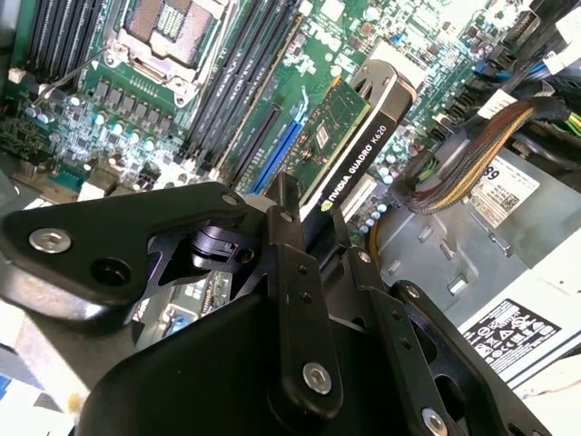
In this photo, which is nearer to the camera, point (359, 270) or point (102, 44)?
point (359, 270)

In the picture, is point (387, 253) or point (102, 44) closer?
point (102, 44)

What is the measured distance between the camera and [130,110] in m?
0.28

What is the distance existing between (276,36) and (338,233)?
0.620 feet

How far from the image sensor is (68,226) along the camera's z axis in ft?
0.23

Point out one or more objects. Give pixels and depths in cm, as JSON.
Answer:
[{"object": "gpu", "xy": [350, 137], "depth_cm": 12.2}]

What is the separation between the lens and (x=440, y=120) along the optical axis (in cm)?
29.0

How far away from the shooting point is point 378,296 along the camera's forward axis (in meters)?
0.10

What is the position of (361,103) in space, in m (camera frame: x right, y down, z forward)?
(0.025, -0.039, 0.123)

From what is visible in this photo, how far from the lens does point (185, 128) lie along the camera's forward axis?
11.61 inches

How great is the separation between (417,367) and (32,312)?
75mm

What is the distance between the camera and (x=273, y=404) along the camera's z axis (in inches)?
2.41

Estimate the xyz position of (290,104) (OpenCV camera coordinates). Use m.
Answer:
(0.000, -0.091, 0.287)

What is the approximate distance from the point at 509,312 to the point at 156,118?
0.28 m

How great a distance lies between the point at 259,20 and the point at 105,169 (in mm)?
179

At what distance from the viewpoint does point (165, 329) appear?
0.24m

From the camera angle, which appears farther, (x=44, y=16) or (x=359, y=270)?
(x=44, y=16)

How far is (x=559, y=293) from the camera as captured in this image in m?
0.20
